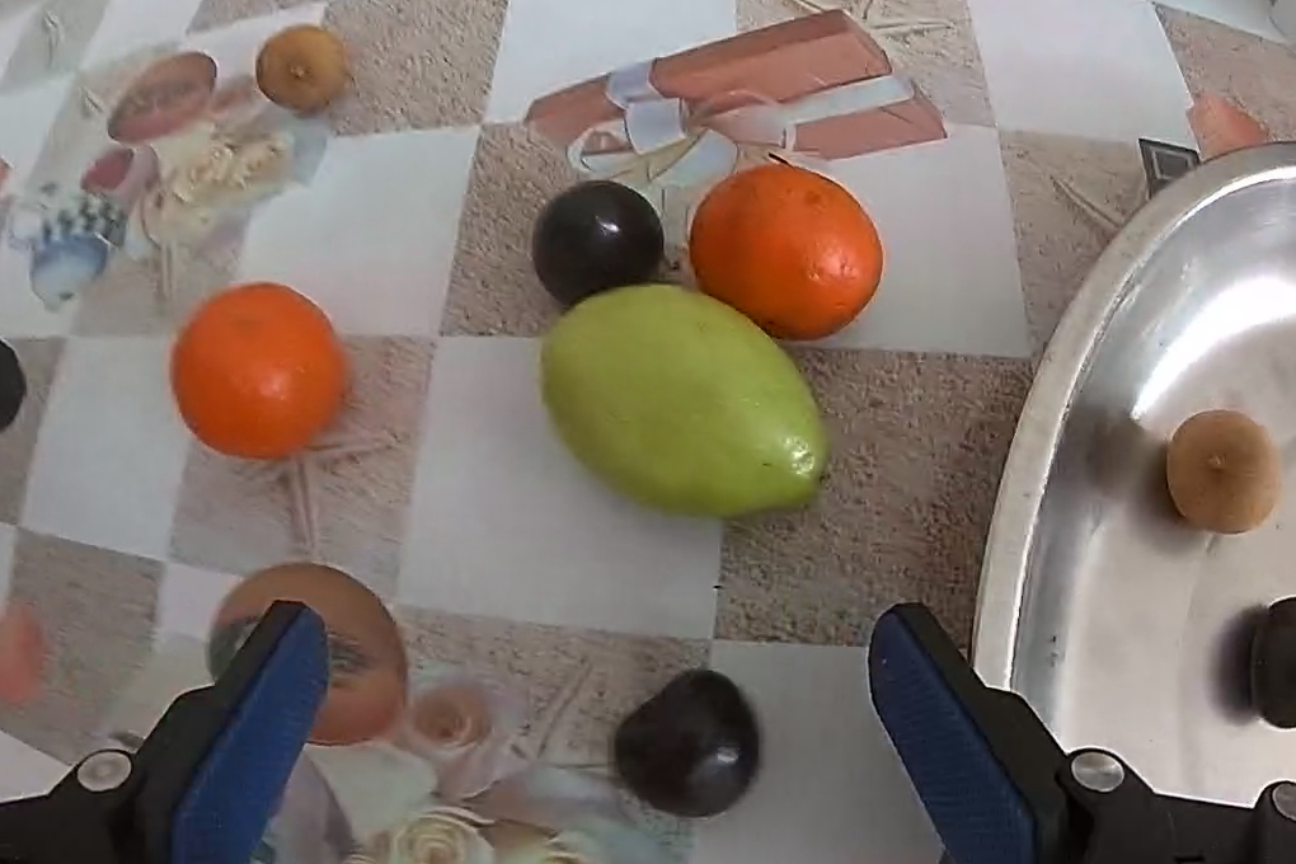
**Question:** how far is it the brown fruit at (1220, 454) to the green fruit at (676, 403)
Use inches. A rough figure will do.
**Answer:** Roughly 4 in

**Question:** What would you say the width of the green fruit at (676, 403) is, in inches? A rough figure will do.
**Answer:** Roughly 2 in

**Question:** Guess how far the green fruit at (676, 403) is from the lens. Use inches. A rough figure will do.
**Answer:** Roughly 5 in

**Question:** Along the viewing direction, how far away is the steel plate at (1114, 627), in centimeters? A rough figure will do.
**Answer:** Roughly 13 cm

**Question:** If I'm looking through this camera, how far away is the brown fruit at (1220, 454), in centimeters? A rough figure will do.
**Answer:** Roughly 11 cm

